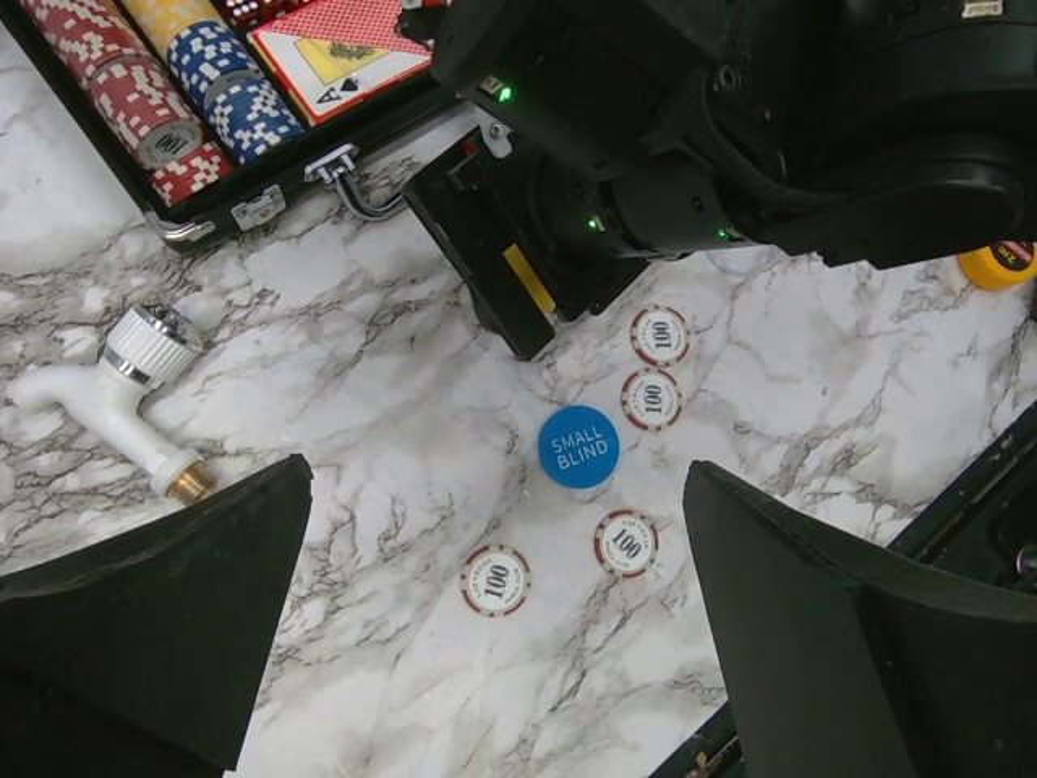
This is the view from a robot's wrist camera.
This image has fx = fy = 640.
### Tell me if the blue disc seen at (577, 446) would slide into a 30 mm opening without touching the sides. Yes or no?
No.

